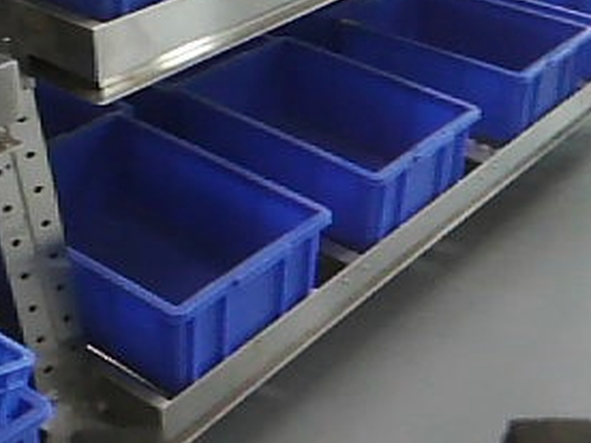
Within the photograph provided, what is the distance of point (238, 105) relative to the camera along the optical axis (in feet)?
6.917

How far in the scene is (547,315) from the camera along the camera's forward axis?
1.987 metres

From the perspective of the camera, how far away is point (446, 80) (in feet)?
7.101

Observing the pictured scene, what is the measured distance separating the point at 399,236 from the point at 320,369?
281mm

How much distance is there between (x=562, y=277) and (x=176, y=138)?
84.0 centimetres

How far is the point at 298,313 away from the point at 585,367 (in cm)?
53.9

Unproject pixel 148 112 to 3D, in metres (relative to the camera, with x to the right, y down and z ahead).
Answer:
(-0.271, -0.204, 1.971)

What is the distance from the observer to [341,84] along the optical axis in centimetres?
208.7

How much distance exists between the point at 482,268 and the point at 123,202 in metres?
0.757

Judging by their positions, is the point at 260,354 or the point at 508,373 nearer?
the point at 260,354

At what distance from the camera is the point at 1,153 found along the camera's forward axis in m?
1.187

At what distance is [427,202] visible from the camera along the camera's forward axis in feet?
6.266

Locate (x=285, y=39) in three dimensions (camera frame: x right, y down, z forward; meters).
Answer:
(-0.019, -0.371, 2.146)

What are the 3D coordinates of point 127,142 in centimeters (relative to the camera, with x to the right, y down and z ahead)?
(-29.1, -13.9, 185.0)

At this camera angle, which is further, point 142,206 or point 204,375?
point 142,206

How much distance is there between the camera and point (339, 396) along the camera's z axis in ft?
5.999

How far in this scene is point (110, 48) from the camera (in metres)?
1.256

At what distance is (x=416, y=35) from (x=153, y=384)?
1.329 m

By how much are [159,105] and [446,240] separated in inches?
28.11

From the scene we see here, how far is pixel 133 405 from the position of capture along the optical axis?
1500mm
